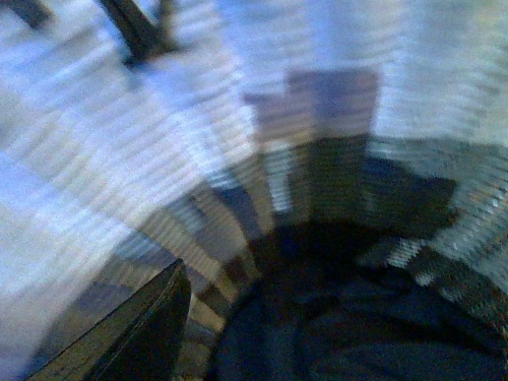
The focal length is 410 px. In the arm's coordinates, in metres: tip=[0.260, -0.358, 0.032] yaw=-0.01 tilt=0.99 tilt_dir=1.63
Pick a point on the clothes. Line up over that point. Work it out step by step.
Clothes: pixel (362, 354)
Spot straight below the gripper: (349, 342)
Error right in the picture ≈ 0.011 m
Error up in the picture ≈ -0.009 m
Picture right, in the arm's axes = (cos(yaw), sin(yaw)) = (cos(-0.01), sin(-0.01)) = (1.000, -0.010)
Picture up, in the arm's axes = (-sin(yaw), cos(yaw)) = (0.010, 1.000)
Move = error right * picture right + error up * picture up = 0.011 * (1.000, -0.010) + (-0.009) * (0.010, 1.000) = (0.011, -0.009) m
Target = tip + move = (0.260, -0.358) + (0.011, -0.009) = (0.271, -0.367) m
Distance to move = sqrt(0.011^2 + (-0.009)^2) = 0.014 m
Lined up before moving (within 0.02 m)? 0.014 < 0.02, so yes
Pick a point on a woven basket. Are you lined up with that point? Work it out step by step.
Woven basket: pixel (475, 131)
Spot straight below the gripper: (349, 342)
Error right in the picture ≈ 0.085 m
Error up in the picture ≈ 0.116 m
Picture right, in the arm's axes = (cos(yaw), sin(yaw)) = (cos(-0.01), sin(-0.01)) = (1.000, -0.010)
Picture up, in the arm's axes = (-sin(yaw), cos(yaw)) = (0.010, 1.000)
Move = error right * picture right + error up * picture up = 0.085 * (1.000, -0.010) + 0.116 * (0.010, 1.000) = (0.086, 0.115) m
Target = tip + move = (0.260, -0.358) + (0.086, 0.115) = (0.346, -0.243) m
Distance to move = sqrt(0.086^2 + 0.115^2) = 0.144 m
Lined up (within 0.02 m)? 0.144 >= 0.02, so no
